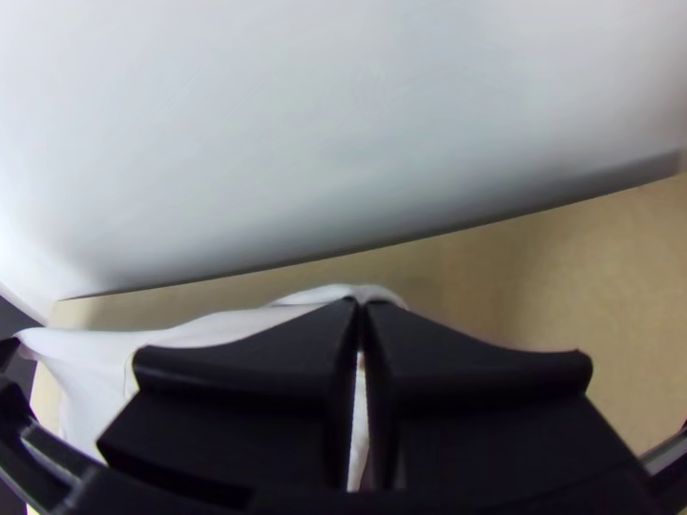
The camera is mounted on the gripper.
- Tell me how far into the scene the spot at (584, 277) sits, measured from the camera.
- 0.178m from the camera.
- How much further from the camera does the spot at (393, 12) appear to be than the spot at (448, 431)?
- 0.105m farther.
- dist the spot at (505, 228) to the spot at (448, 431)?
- ~0.220m
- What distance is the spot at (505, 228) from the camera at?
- 0.224m or so.
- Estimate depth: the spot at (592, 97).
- It's roughly 0.169m from the lens.
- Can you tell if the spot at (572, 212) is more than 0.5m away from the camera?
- no
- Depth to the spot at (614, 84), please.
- The camera is 0.154m from the spot at (614, 84).
